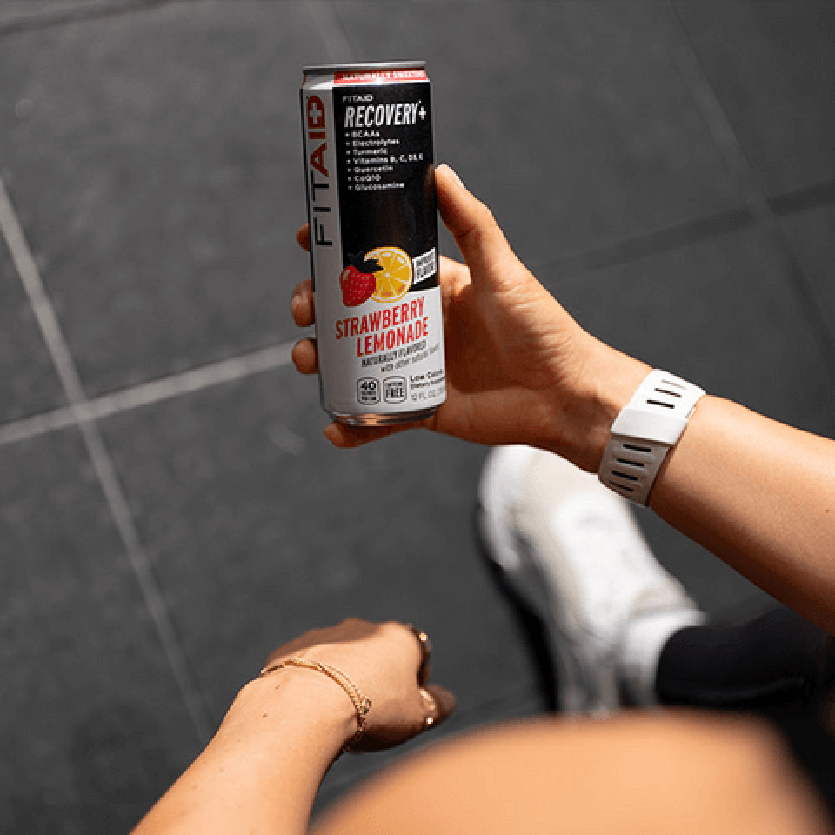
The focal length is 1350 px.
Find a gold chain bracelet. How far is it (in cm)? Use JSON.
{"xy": [341, 682], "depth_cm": 62.4}
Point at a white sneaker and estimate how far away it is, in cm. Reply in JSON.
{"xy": [581, 576], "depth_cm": 96.5}
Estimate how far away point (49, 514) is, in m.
0.93
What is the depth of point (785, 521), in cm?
66.7
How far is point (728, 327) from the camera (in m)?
1.07
